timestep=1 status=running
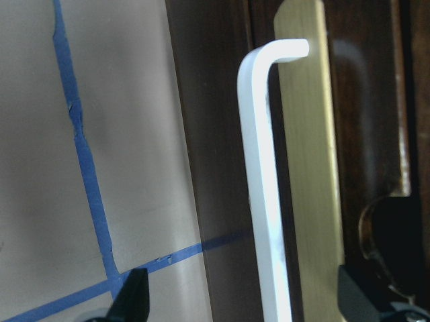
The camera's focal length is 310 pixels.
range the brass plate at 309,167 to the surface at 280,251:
4.0 centimeters
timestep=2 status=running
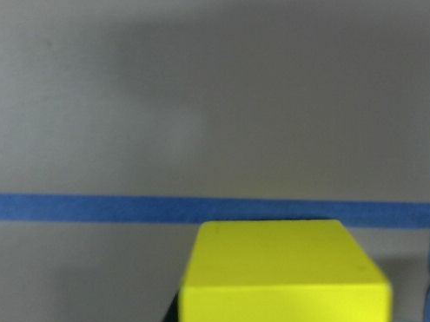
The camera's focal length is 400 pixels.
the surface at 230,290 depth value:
10.4 centimeters
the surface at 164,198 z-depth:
15.7 centimeters
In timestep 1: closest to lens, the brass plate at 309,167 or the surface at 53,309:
the brass plate at 309,167
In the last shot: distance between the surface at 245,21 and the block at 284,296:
9.5 centimeters
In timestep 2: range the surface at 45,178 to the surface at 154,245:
4.9 centimeters
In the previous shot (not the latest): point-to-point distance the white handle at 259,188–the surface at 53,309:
20.7 centimeters
